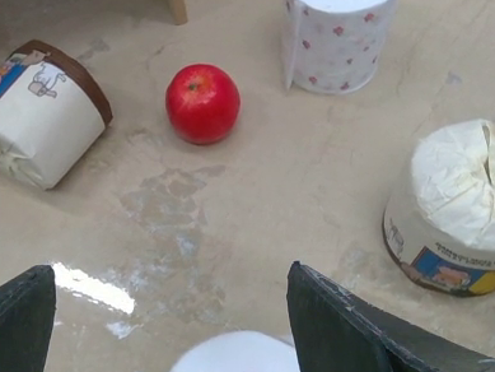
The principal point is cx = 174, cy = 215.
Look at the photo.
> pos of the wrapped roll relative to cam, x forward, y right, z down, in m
(0.475, -0.131, -0.096)
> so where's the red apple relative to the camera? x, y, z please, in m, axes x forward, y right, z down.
(0.489, 0.027, -0.110)
